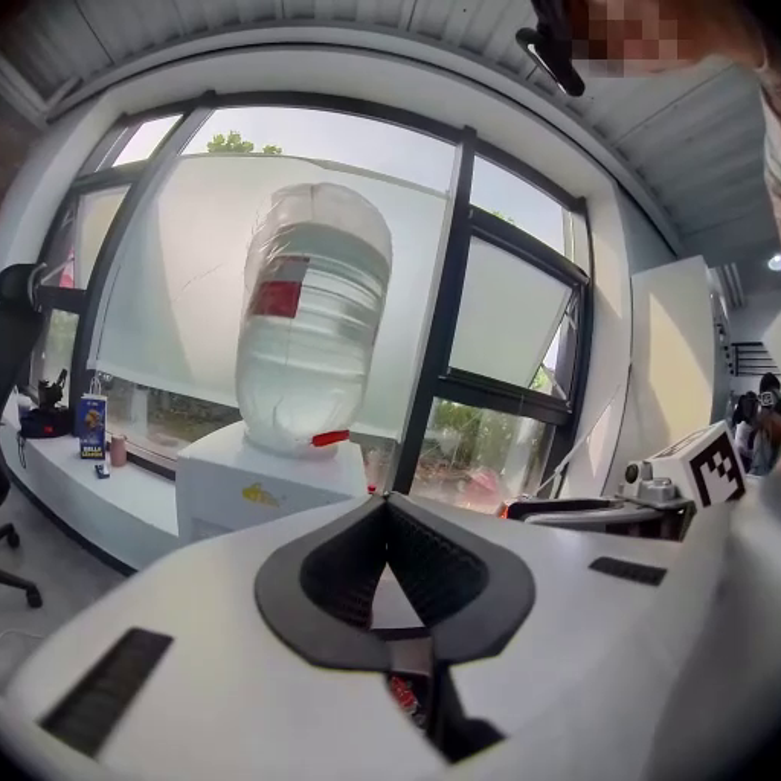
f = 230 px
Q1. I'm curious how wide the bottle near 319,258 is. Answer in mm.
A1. About 226 millimeters.

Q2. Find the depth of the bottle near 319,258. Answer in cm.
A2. About 31.3 centimeters.

